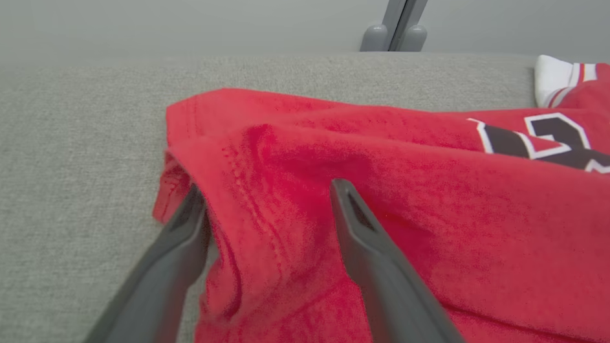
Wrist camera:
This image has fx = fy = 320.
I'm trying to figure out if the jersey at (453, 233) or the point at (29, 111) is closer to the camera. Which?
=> the jersey at (453, 233)
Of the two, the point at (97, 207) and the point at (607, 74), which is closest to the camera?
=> the point at (97, 207)
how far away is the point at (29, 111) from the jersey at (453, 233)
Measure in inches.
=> 10.1 inches
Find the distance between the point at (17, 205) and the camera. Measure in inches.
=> 5.8 inches
